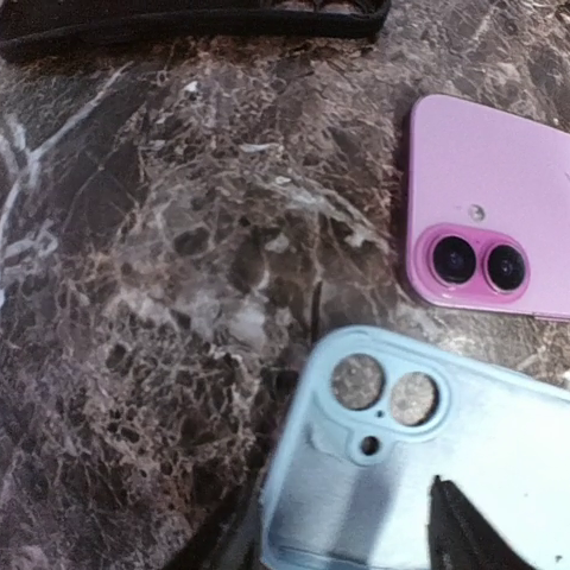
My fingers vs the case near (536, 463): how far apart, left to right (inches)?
2.6 in right

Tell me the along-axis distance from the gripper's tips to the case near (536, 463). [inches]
Approx. 0.8 in

